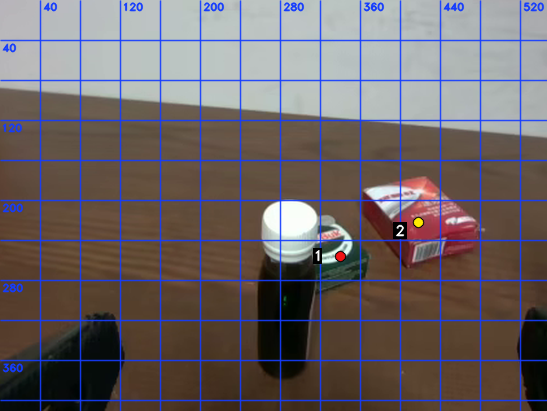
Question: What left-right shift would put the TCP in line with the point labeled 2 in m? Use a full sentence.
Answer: Measured left/right from the fingertips, the point labeled 2 sits 0.092 m right.

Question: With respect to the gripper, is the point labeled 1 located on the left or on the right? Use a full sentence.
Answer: The point labeled 1 is positioned to the gripper's right.

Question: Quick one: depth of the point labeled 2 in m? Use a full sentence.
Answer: The distance between the lens and the point labeled 2 is 0.357 m.

